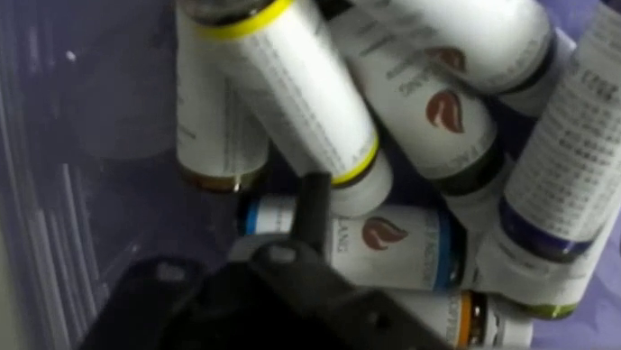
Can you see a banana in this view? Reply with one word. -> No
For this image, is the camera closer to the blue-banded bottle at column 405, row 245 or not, when compared with the yellow-banded bottle at column 287, row 69? Format: JSON -> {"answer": false}
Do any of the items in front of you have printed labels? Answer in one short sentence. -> Yes, the bottles have printed labels.
How far is the yellow-banded bottle at column 287, row 69 to the blue-banded bottle at column 405, row 245 (cm)? Format: JSON -> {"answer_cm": 6.7}
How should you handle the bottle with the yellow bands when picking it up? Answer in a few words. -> Grip its sides gently but firmly.
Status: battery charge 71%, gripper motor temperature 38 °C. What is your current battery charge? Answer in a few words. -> It is at 71%.
how far away is the purple-banded bottle at column 607, row 120 from the camera in this shot
Measure in cm. Format: JSON -> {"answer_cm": 13.0}
